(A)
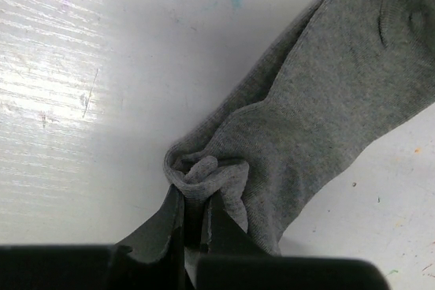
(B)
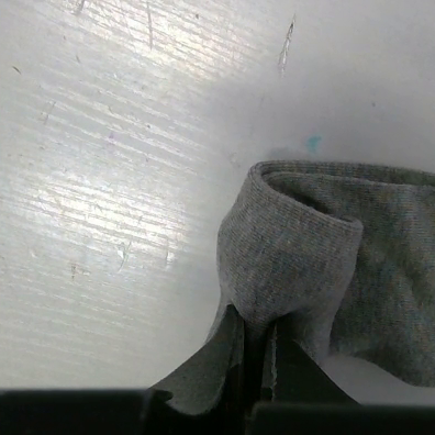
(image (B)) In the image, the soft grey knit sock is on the right.
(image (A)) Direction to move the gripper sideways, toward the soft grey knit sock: right.
